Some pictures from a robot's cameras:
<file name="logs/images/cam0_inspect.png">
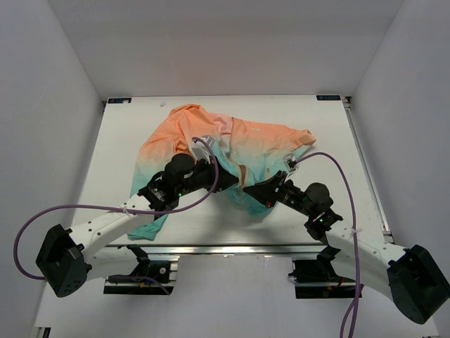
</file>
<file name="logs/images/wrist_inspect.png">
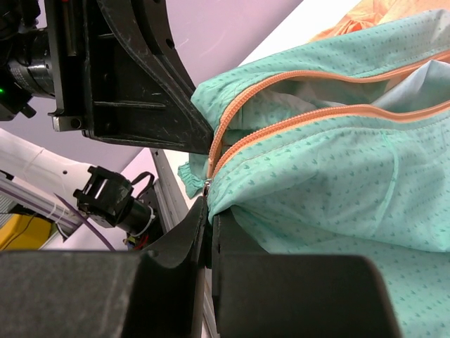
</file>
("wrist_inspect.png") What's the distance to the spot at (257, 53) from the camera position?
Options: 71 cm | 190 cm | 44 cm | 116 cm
71 cm
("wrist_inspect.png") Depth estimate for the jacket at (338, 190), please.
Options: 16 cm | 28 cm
16 cm
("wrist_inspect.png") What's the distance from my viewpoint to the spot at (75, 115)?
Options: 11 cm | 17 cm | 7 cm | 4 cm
17 cm
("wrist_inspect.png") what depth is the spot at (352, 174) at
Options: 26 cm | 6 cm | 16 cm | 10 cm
16 cm
